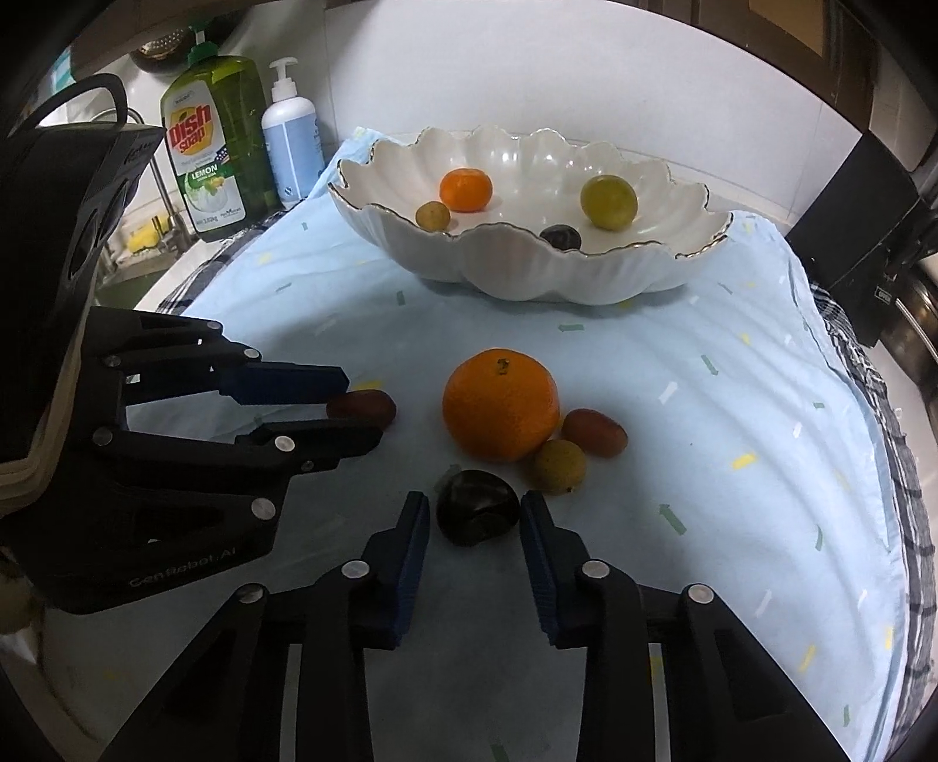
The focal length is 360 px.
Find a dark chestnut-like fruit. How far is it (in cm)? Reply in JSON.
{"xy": [478, 514], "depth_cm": 11.4}
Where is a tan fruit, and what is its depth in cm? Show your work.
Location: (560, 466)
Opposite edges: (539, 449), (576, 488)
Span in pixels = sqrt((576 - 539)^2 + (488 - 449)^2) = 54 px
Real span: about 2.0 cm
Depth = focal length * real span / span in pixels = 360 * 2.0 / 54 = 13.3 cm
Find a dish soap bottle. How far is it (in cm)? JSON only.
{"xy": [214, 147], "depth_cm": 22.0}
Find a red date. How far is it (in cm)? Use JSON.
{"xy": [362, 406], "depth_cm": 15.1}
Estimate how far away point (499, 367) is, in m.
0.133
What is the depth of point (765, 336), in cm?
20.3
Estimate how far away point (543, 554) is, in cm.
8.7
